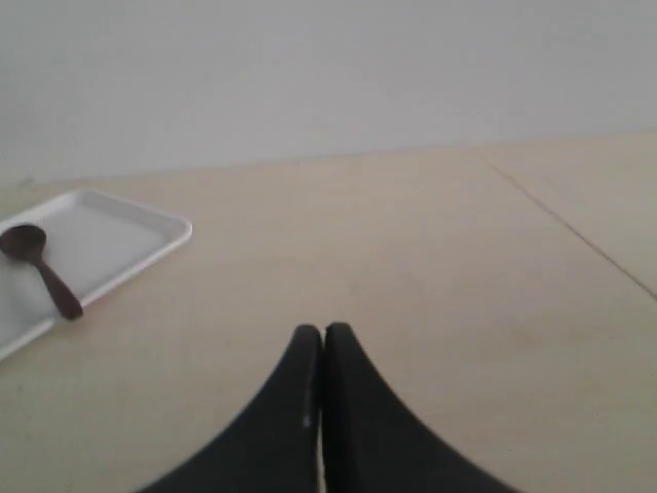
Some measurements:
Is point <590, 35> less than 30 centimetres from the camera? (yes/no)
No
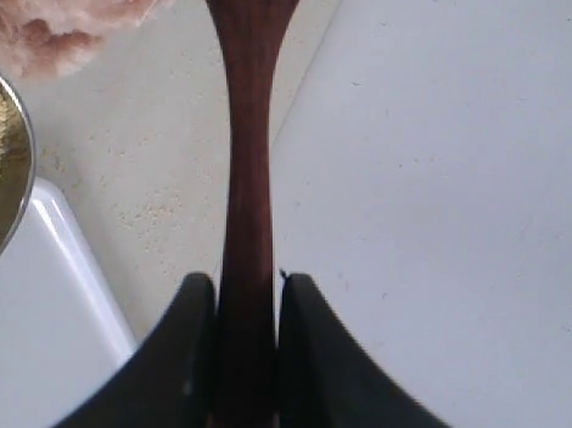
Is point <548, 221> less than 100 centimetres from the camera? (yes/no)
Yes
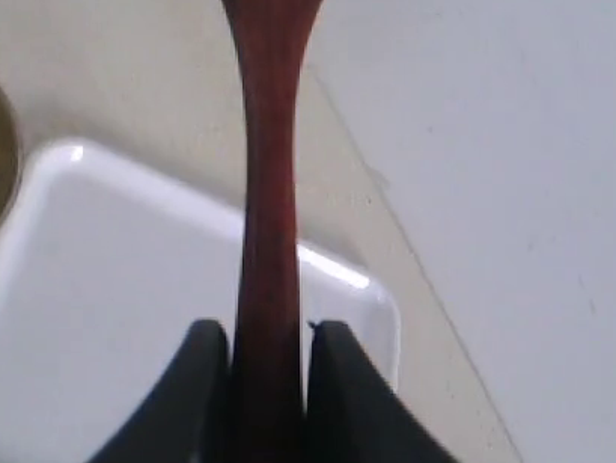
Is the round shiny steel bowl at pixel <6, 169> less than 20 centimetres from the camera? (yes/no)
No
